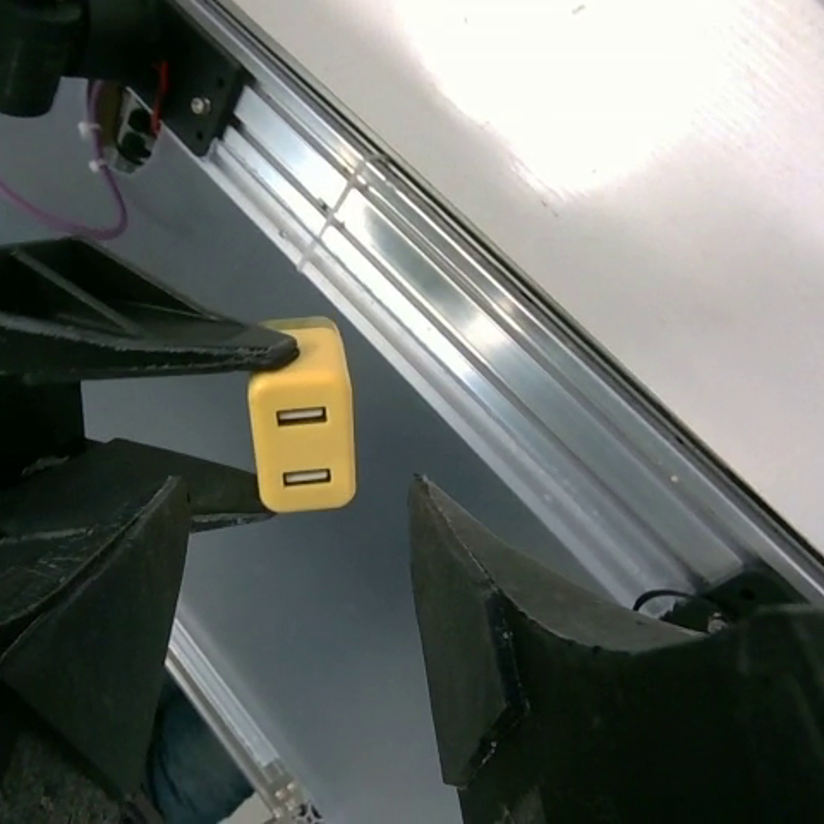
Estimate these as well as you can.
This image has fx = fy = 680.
range to the yellow plug from gripper tips:
1.0 inches
